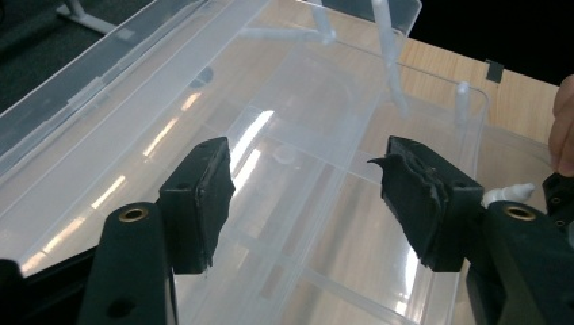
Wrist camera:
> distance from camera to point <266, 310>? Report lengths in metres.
0.271 m from the camera.
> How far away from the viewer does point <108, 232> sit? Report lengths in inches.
The depth is 2.6 in.
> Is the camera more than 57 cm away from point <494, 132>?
Nope
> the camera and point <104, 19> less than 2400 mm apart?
Yep
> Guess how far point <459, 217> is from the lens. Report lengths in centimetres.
It's 7.6 cm away.
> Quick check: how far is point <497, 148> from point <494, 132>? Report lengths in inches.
Roughly 1.1 in.
